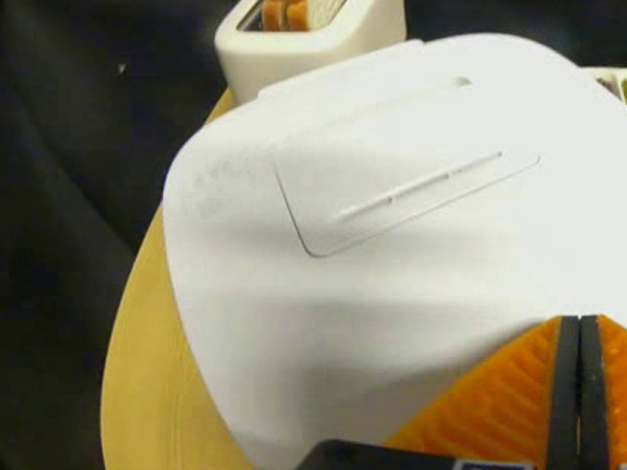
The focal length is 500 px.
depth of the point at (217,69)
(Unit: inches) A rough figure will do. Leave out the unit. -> 27
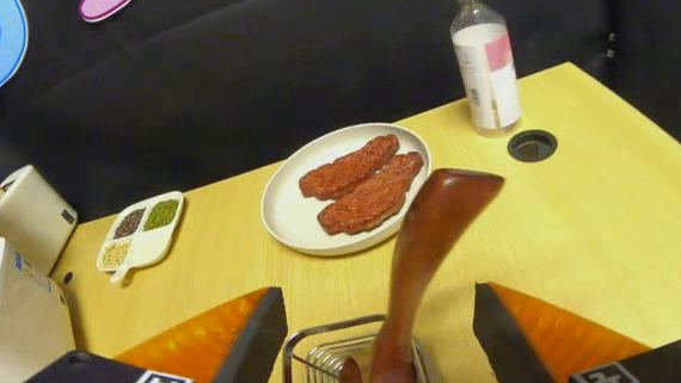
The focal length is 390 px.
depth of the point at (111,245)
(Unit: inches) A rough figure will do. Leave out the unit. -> 21
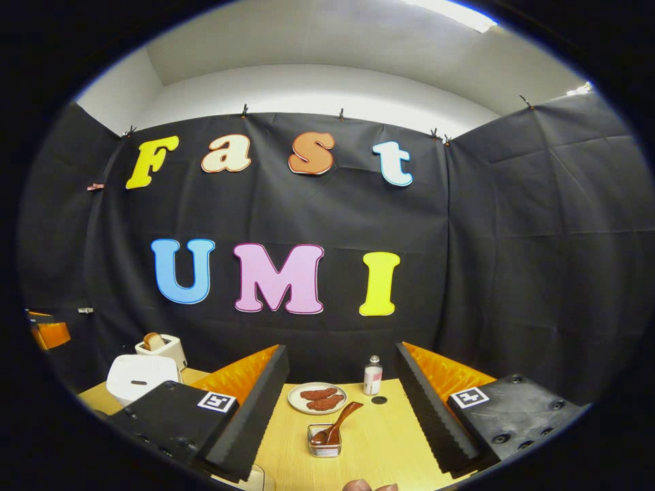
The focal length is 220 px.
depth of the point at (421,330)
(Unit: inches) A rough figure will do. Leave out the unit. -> 36
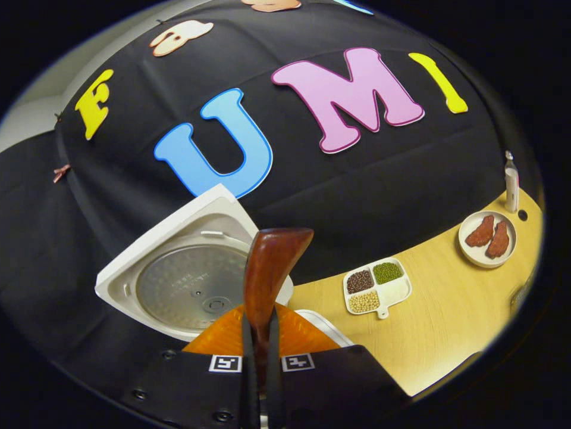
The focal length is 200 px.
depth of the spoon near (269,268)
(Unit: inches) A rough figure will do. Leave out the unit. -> 4
